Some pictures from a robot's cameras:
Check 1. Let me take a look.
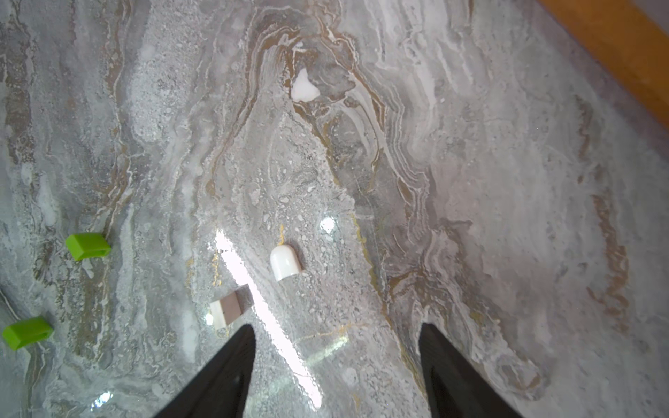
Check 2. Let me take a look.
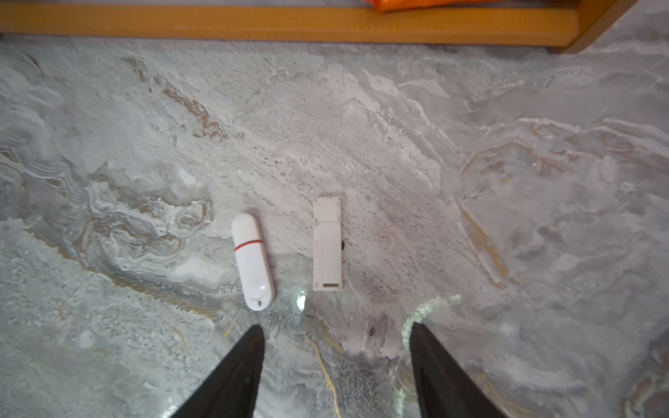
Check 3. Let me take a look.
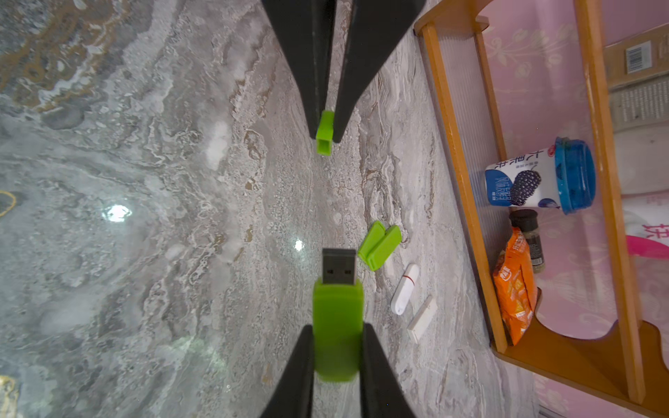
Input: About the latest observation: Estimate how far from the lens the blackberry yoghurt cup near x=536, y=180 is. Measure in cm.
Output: Roughly 32.4 centimetres
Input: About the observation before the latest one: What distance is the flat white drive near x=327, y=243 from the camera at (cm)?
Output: Roughly 14.9 centimetres
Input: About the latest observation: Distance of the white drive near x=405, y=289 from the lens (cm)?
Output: Roughly 26.2 centimetres
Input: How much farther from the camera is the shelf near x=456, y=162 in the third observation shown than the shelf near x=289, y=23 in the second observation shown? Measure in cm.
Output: 15.9 centimetres
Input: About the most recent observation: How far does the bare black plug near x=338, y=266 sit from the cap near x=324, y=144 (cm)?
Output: Roughly 6.7 centimetres
